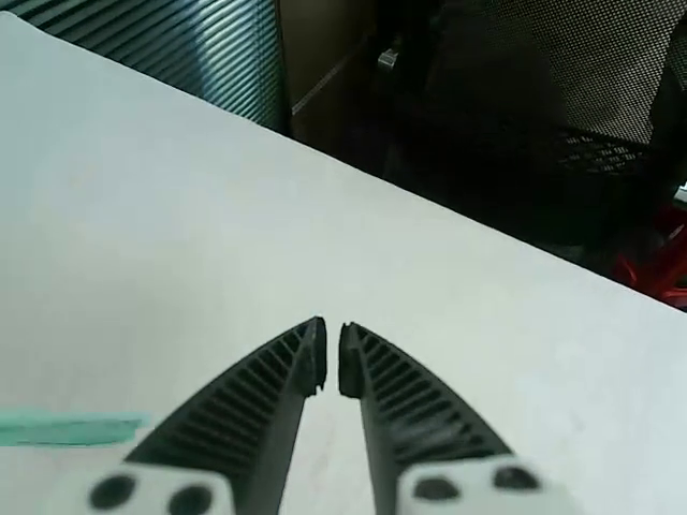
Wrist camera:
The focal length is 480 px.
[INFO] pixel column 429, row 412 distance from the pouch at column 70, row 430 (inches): 12.3
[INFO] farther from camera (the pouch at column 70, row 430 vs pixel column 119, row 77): pixel column 119, row 77
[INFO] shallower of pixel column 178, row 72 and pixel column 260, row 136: pixel column 260, row 136
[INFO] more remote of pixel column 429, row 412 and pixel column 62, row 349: pixel column 62, row 349
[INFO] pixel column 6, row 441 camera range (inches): 12.3
